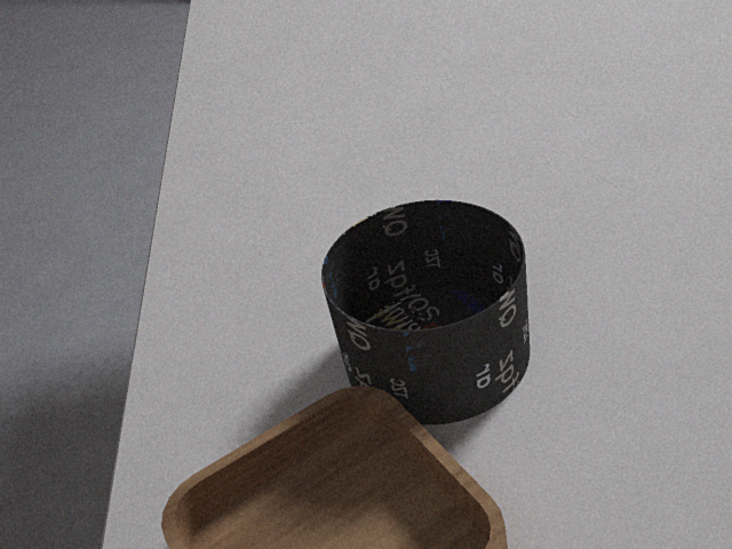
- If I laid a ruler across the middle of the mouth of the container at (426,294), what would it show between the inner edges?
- 9.8 cm
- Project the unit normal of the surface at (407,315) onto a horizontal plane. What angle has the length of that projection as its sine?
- 0 degrees
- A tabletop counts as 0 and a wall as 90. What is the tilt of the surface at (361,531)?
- 0 degrees
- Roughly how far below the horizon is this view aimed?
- 39 degrees
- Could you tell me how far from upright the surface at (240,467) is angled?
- 0 degrees
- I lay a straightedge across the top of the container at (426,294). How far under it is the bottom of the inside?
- 6.3 cm
